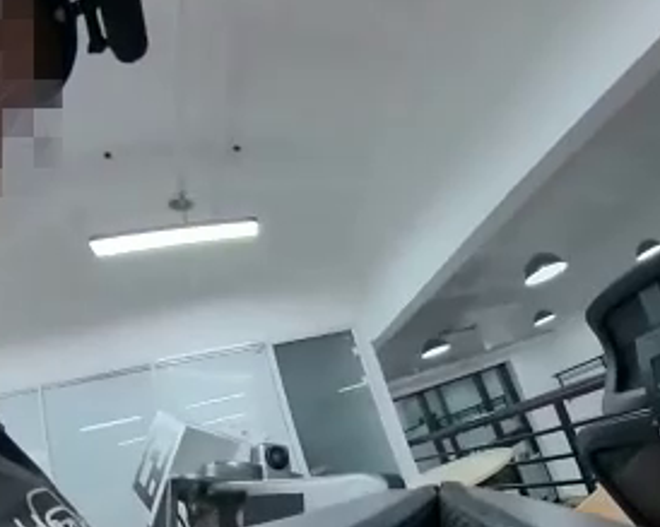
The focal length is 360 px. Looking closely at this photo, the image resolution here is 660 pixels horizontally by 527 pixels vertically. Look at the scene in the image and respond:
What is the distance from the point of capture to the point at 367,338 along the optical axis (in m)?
4.14

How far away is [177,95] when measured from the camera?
2.82 metres

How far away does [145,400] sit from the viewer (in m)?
3.31

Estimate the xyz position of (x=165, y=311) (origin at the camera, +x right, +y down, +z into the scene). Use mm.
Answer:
(-1710, 462, 3815)

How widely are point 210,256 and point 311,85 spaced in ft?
7.13

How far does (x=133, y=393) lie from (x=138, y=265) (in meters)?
1.36

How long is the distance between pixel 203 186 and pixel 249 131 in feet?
2.51

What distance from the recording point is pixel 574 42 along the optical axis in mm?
1538

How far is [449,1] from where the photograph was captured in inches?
91.22

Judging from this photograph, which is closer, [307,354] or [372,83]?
[372,83]

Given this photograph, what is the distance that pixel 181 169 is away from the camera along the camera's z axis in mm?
3403

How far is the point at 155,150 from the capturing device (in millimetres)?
3186

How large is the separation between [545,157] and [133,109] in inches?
117.85

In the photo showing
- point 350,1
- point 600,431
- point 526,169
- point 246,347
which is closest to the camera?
point 600,431

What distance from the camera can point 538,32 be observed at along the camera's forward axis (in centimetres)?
179.7

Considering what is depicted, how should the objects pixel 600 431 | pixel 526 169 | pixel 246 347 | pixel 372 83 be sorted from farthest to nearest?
pixel 246 347, pixel 372 83, pixel 526 169, pixel 600 431

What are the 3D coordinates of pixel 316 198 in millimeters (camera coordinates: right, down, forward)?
(-153, -695, 4014)

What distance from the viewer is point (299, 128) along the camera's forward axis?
3279 millimetres

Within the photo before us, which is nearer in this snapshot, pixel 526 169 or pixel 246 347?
pixel 526 169

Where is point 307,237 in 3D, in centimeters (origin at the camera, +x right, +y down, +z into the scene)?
(-27.4, -31.2, 444.2)

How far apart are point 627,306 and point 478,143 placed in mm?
2244

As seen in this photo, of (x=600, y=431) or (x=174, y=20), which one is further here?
(x=174, y=20)

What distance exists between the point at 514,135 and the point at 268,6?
186.3 cm
